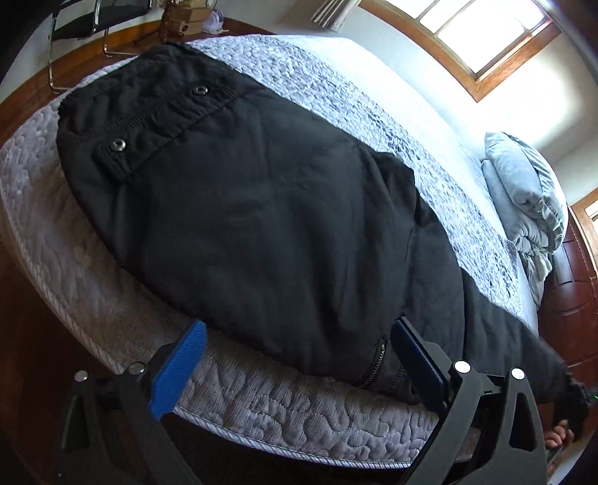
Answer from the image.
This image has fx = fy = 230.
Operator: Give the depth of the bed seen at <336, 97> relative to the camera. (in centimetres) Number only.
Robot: 41.3
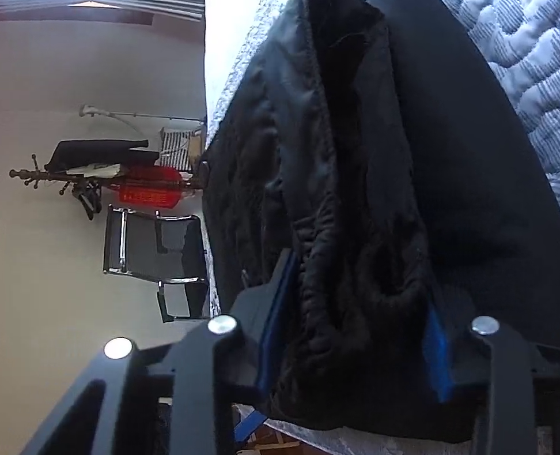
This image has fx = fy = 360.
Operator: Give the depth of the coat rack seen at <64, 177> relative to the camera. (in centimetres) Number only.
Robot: 212.4
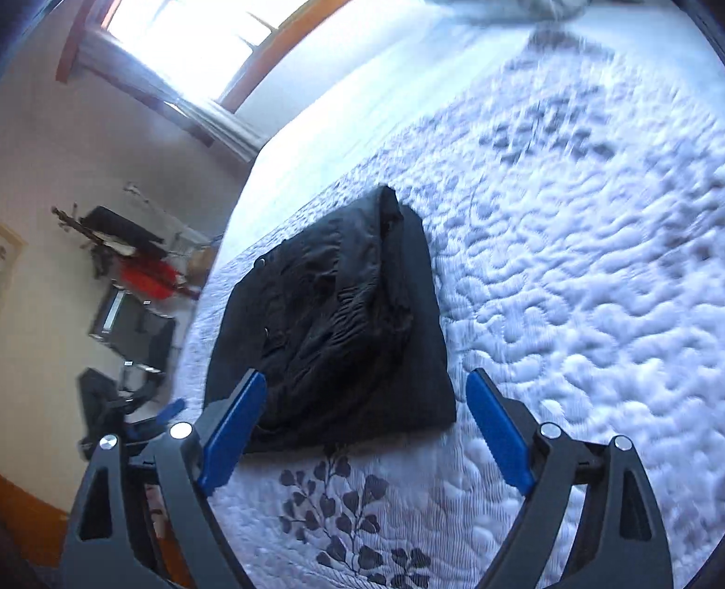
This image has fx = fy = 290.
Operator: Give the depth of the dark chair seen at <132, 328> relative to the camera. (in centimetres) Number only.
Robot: 148.8
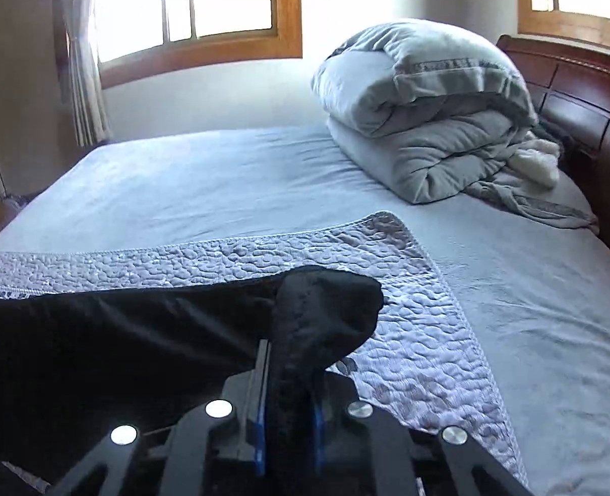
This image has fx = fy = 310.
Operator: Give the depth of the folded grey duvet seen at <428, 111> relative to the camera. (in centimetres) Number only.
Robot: 69.0
